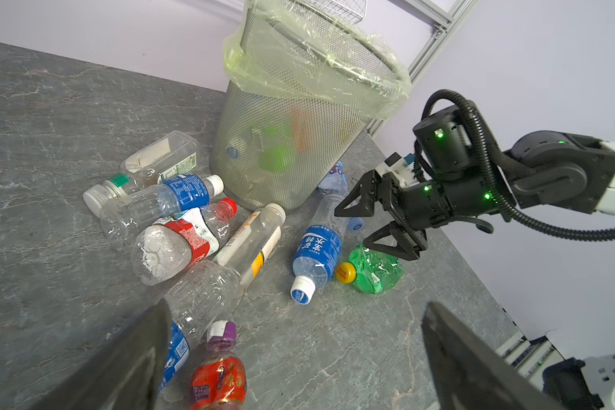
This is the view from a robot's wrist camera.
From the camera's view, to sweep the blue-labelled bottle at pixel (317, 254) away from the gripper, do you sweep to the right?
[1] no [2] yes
2
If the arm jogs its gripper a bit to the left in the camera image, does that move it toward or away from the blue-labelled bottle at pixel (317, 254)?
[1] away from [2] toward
1
